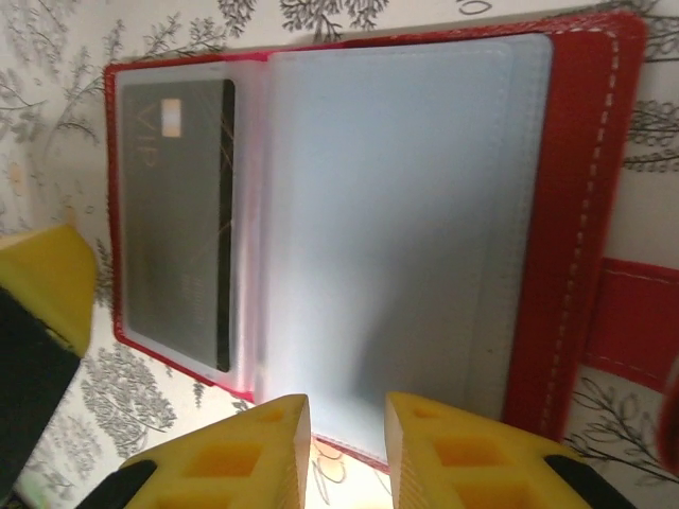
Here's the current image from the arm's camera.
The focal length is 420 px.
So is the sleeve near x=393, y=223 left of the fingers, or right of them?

right

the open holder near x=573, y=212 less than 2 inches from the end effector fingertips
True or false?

false

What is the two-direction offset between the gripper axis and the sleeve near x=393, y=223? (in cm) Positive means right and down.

(1.1, -3.8)

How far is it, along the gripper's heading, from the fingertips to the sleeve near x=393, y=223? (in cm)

2.0

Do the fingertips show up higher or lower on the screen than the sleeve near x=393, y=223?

lower

